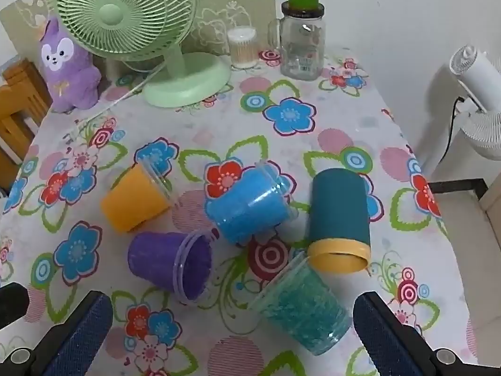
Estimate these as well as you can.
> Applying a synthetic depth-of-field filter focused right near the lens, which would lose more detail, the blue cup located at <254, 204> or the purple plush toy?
the purple plush toy
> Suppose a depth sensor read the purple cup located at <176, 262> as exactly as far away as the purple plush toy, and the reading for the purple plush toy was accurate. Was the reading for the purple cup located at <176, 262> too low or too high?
too high
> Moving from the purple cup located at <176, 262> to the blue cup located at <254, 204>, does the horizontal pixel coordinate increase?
yes
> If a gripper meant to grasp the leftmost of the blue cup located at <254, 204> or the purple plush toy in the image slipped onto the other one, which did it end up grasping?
the blue cup
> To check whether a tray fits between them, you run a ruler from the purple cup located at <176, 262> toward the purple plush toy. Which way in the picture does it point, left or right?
left
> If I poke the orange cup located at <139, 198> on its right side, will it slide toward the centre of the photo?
no
